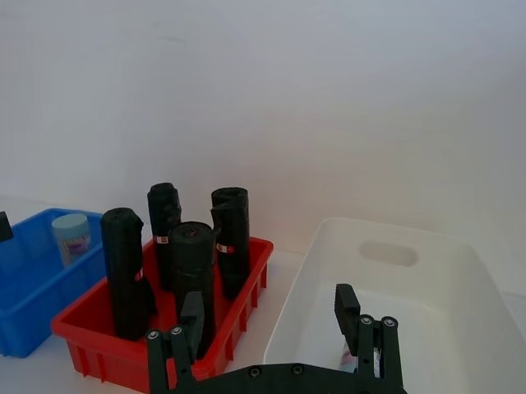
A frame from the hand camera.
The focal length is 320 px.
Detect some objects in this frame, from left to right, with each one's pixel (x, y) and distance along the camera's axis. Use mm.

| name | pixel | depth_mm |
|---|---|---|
| blue plastic basket | [35, 286] | 484 |
| small white container | [71, 231] | 487 |
| red plastic basket | [86, 326] | 358 |
| black plastic bag roll | [131, 296] | 368 |
| black plastic bag roll | [164, 207] | 423 |
| black plastic bag roll | [192, 244] | 301 |
| black plastic bag roll | [230, 211] | 400 |
| white plastic bin | [457, 333] | 387 |

